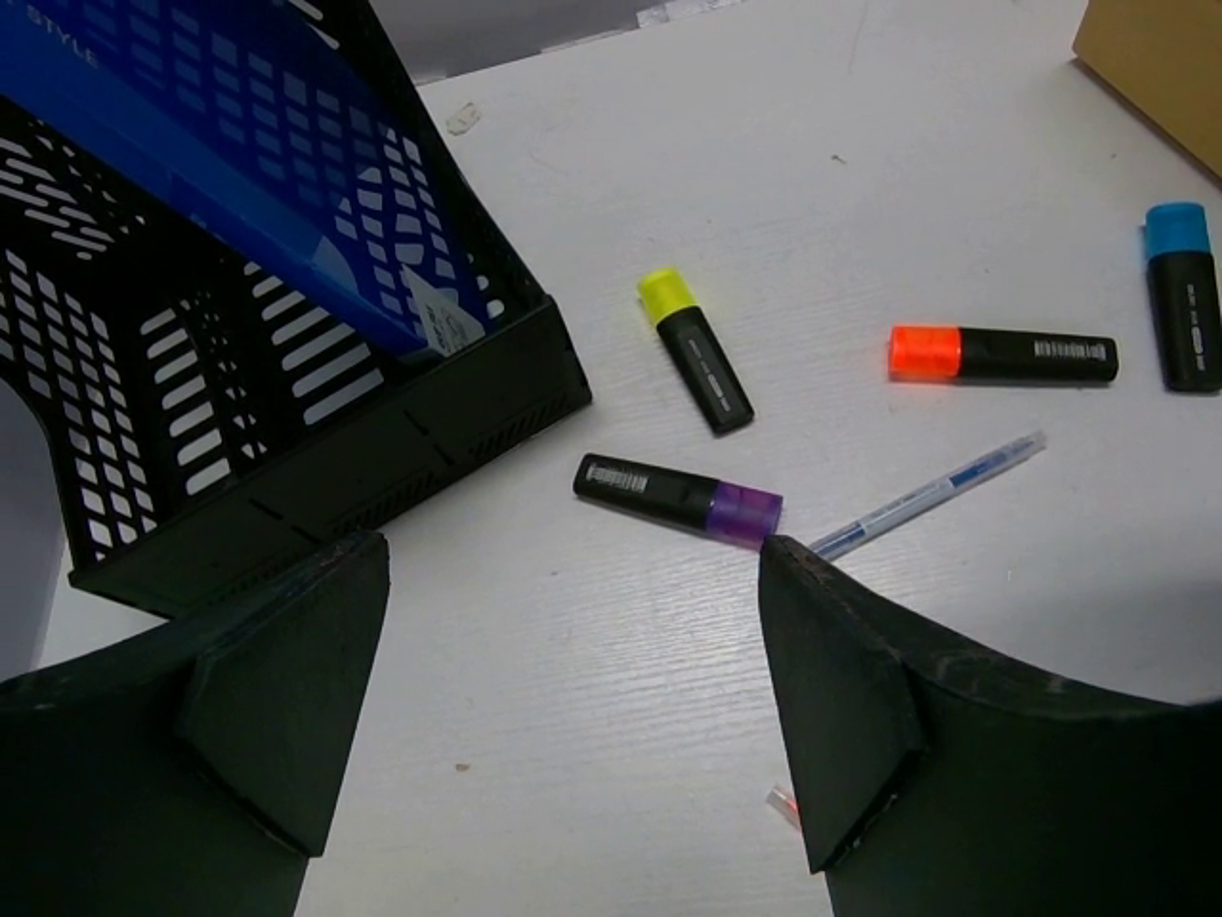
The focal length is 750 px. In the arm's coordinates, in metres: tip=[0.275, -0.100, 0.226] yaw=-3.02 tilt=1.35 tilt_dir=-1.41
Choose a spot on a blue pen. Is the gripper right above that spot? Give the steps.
Blue pen: pixel (888, 516)
Where the gripper would land: (665, 716)
Error right in the image ~ 0.111 m
Error up in the image ~ 0.088 m
Image right, in the arm's axes = (cos(yaw), sin(yaw)) = (cos(-3.02), sin(-3.02)) = (-0.993, -0.121)
Image up, in the arm's axes = (-sin(yaw), cos(yaw)) = (0.121, -0.993)
Move = error right * image right + error up * image up = 0.111 * (-0.993, -0.121) + 0.088 * (0.121, -0.993) = (-0.100, -0.101) m
Goal = tip + move = (0.275, -0.100) + (-0.100, -0.101) = (0.175, -0.201) m
Distance to move = sqrt((-0.100)**2 + (-0.101)**2) = 0.142 m
Lined up (within 0.02 m)? 0.142 >= 0.02, so no
